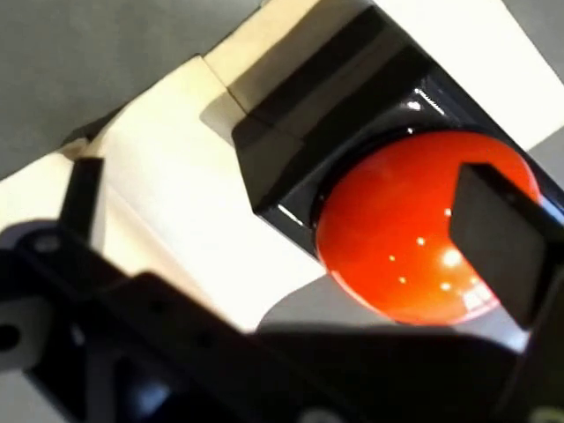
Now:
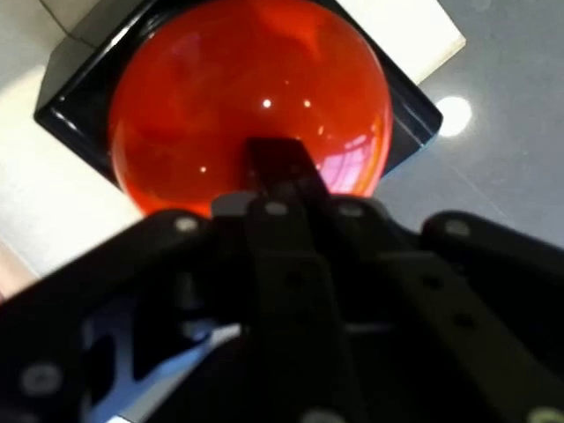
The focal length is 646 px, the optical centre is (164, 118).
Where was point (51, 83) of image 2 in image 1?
[258, 173]
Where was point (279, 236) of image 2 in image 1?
on the gripper
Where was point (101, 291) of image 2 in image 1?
on the gripper
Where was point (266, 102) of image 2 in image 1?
hidden
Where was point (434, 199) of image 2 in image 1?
hidden
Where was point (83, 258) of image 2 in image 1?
on the gripper
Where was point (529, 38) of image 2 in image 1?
out of view
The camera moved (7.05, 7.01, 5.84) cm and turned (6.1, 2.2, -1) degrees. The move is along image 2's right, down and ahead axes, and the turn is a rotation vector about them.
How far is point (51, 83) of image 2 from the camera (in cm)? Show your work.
Match in image 1: (258, 173)
Lens distortion: small
Without the rotation = (258, 173) rotated by (-6.1, -2.2, 1) degrees = (232, 244)
Shift in x = 232 - 51 = 181 px
Pixels from centre = 232 - 164 = 68 px
Depth = (focal length × move right - pixels from centre × move ahead) / shift = (646 × 7.05 - 68 × 5.84) / 181 = (4554.3 - 397.12) / 181 = 4157.18 / 181 = 23.0 cm
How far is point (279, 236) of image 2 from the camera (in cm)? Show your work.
Match in image 1: it moves with the camera, so can't triangulate
Estimated depth ≈ 11.8 cm
